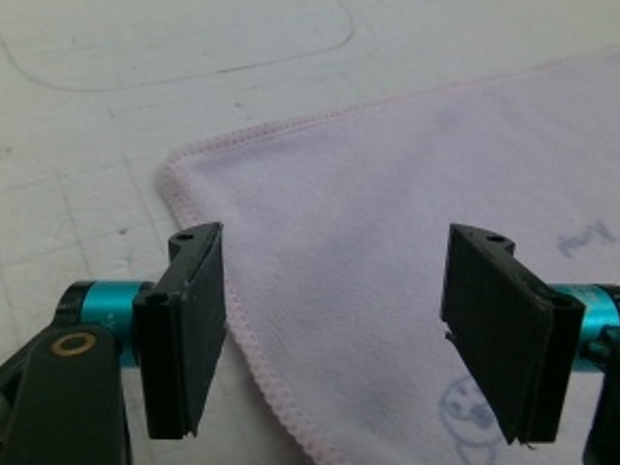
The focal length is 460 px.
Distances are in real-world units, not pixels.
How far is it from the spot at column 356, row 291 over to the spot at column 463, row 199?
~5.9 centimetres
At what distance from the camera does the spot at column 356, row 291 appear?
~13.6 centimetres
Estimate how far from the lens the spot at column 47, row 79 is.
~15.3 centimetres
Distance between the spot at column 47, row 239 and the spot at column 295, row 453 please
~8.5 centimetres
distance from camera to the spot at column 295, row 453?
~10.8 centimetres
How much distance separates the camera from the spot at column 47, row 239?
~12.2 centimetres
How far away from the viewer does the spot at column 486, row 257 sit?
~8.6 centimetres
